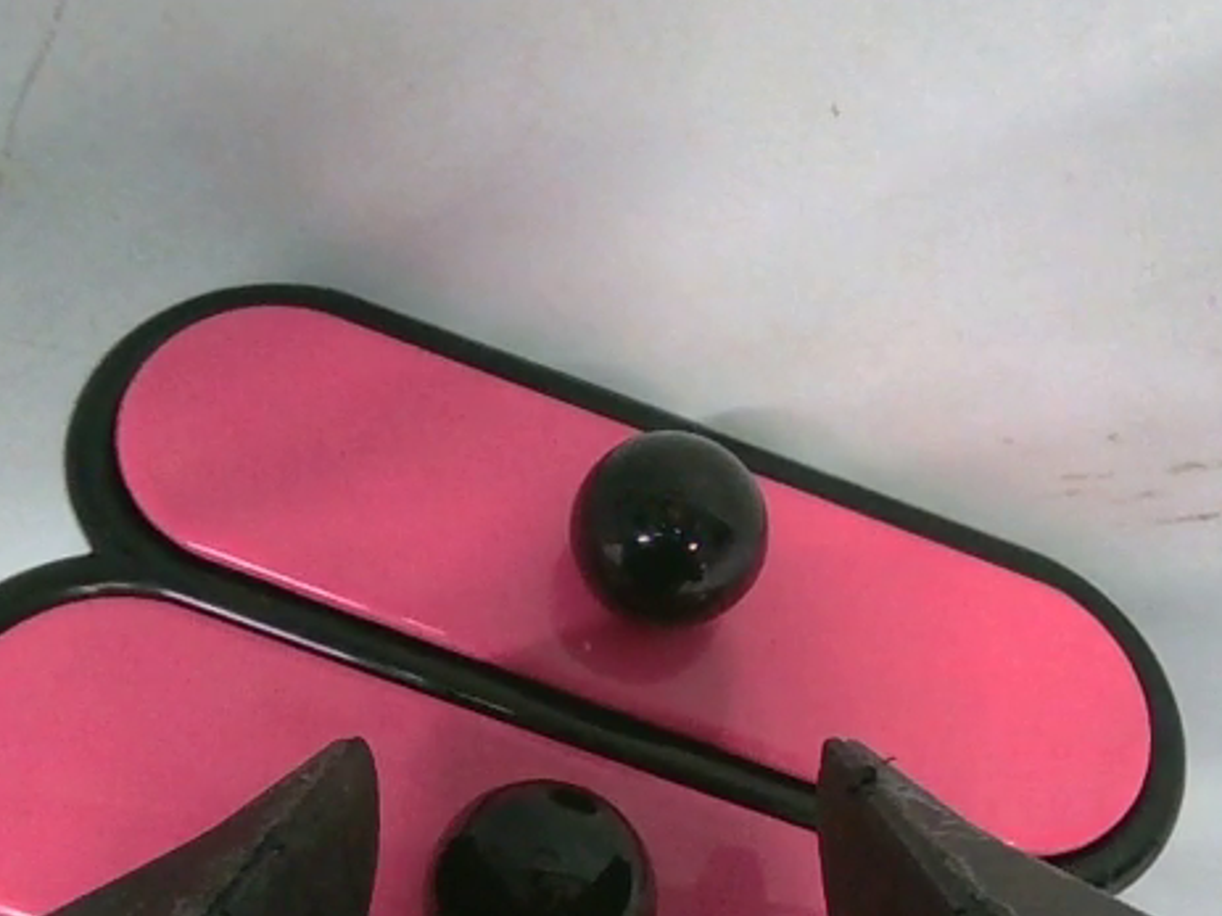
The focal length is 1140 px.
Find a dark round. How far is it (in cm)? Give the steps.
Location: (669, 510)
Edges: (571, 527), (766, 527)
Apparent size = 766 - 571 = 195 px
Real size ≈ 2.9 cm
Distance from the camera = focal length * real size / apparent size = 1140 * 2.9 / 195 = 17.0 cm
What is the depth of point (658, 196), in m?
0.16
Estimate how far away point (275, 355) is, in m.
0.19
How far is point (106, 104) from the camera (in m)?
0.18
